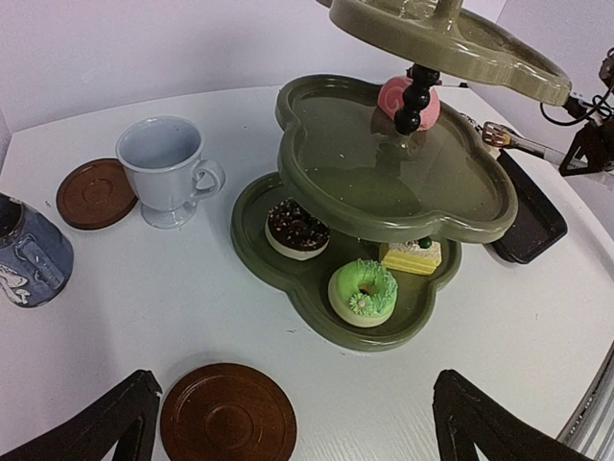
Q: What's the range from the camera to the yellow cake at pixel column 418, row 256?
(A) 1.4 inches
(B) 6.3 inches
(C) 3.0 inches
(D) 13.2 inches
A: D
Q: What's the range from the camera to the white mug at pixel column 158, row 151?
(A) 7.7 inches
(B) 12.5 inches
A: B
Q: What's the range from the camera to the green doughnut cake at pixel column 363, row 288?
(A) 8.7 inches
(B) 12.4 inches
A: B
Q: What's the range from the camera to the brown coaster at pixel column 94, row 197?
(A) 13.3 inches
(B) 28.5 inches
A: A
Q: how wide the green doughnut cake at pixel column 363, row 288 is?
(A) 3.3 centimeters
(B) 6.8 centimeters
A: B
